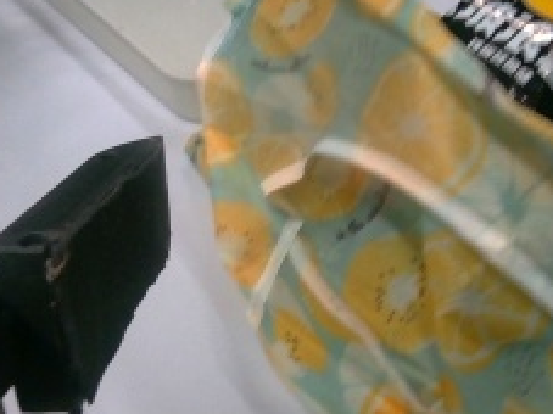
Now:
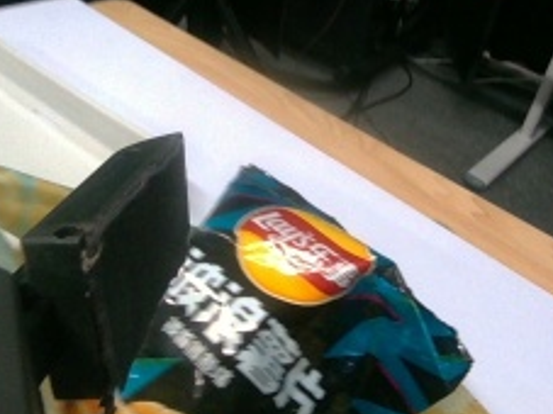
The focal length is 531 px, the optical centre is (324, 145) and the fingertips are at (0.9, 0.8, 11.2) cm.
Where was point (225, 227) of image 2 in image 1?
out of view
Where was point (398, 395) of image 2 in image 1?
out of view
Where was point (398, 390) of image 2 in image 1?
out of view
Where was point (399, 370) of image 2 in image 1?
out of view
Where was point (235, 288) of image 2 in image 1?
[526, 17]
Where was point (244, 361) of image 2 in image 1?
[543, 66]
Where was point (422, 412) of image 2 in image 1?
out of view
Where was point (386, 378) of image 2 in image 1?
out of view
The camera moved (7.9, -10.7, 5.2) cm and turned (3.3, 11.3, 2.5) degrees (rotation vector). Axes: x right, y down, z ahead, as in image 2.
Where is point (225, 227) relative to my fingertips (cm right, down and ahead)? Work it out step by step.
In image 1: out of view, so can't triangulate
Estimated depth ≈ 23.6 cm
Right of the camera = (x − centre x) × depth ÷ focal length = (225 − 324) × 23.6 ÷ 531 = -4.4 cm
Down from the camera = (y − centre y) × depth ÷ focal length = (227 − 145) × 23.6 ÷ 531 = 3.6 cm
From the fingertips = (right, down, depth) − fingertips = (-4.4, 3.6, 23.6) − (0.9, 0.8, 11.2) = (-5.3, 2.8, 12.4) cm
Is that point where the fingertips would close? no
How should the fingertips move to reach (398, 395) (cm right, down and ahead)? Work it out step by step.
In image 1: out of view, so can't triangulate
Estimated depth ≈ 23.4 cm
Right of the camera = (x − centre x) × depth ÷ focal length = (398 − 324) × 23.4 ÷ 531 = 3.3 cm
Down from the camera = (y − centre y) × depth ÷ focal length = (395 − 145) × 23.4 ÷ 531 = 11.0 cm
From the fingertips = (right, down, depth) − fingertips = (3.3, 11.0, 23.4) − (0.9, 0.8, 11.2) = (2.4, 10.2, 12.2) cm
Is that point where the fingertips would close? no
